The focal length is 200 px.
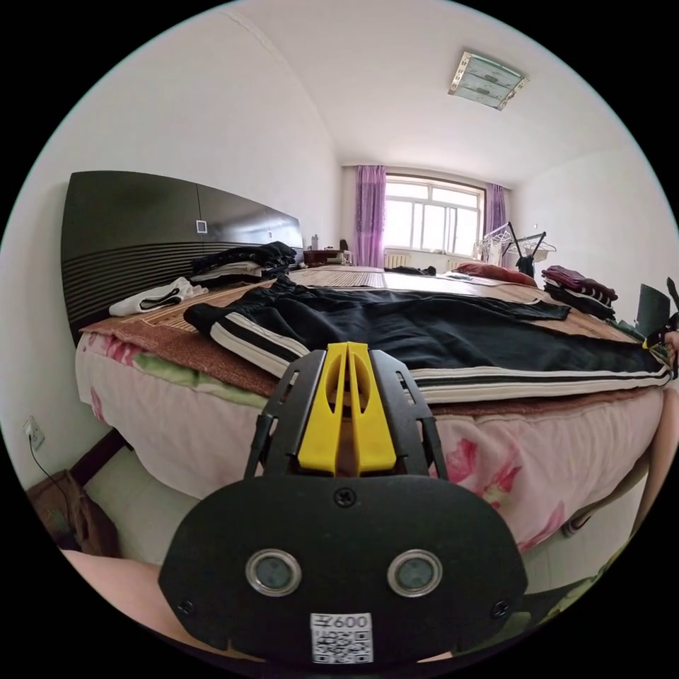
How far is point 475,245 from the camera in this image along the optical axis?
177.41 inches

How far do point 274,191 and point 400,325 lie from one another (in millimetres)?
2645

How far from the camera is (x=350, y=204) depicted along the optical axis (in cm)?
459.0

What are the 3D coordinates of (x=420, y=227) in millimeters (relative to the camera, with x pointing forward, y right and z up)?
(4914, 2186, 3372)

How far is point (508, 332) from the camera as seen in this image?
12.99 inches

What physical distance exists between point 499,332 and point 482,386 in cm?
22.7

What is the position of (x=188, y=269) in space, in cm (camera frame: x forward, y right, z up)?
(105.7, -105.4, 51.7)

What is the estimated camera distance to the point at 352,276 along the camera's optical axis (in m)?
1.216

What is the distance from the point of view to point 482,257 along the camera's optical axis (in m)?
4.327

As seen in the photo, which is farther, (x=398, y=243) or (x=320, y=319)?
(x=398, y=243)

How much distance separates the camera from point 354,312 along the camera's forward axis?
0.397 metres

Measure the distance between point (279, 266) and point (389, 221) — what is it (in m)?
5.126

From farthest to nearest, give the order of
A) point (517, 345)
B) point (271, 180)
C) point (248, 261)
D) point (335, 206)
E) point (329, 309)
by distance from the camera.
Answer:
point (335, 206) → point (271, 180) → point (248, 261) → point (329, 309) → point (517, 345)

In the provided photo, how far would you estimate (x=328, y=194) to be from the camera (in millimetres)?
3666

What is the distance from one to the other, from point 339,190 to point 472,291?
5.050m

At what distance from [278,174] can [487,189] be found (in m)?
5.627

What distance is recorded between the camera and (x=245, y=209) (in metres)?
1.525

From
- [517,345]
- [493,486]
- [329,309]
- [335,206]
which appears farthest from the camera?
[335,206]

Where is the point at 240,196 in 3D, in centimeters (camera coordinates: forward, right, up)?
(141.2, -96.8, 138.1)

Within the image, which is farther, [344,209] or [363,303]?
[344,209]

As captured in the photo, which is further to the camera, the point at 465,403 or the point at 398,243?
the point at 398,243

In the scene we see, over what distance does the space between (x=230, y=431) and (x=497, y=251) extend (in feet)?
17.553

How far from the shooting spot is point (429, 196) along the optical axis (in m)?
4.363
